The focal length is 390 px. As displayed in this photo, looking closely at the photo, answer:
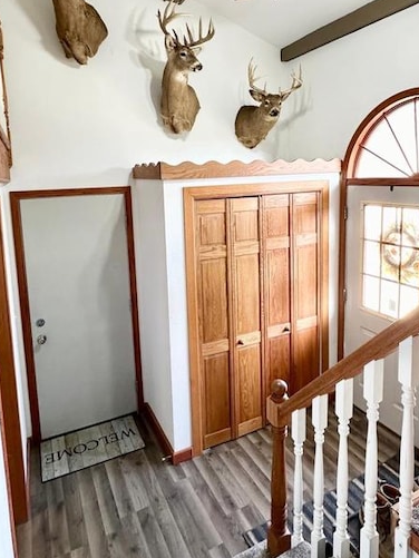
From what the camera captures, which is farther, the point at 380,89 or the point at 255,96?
the point at 255,96

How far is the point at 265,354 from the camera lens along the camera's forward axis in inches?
143

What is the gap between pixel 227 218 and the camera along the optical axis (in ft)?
10.3

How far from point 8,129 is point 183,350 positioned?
2.14m

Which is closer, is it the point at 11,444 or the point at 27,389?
the point at 11,444

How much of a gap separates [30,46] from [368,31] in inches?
111

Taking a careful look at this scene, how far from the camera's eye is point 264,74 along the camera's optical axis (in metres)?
3.94

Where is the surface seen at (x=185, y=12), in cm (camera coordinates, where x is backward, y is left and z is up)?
(-345, 23, 259)

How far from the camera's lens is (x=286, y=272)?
11.7 ft

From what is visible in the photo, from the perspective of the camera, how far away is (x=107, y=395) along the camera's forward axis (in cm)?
398

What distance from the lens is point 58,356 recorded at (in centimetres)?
371

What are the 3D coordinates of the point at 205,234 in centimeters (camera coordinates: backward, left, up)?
(-310, 3, 38)

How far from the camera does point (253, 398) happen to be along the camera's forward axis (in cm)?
371

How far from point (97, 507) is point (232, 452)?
109 centimetres

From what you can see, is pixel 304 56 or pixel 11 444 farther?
pixel 304 56

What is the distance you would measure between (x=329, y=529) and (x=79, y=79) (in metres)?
3.90

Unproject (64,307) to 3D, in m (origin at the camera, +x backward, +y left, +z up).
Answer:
(-3.64, 1.30, -0.22)

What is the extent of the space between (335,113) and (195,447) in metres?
3.20

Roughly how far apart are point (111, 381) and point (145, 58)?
3.07m

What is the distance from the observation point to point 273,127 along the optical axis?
159 inches

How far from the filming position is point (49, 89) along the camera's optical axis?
3.15 metres
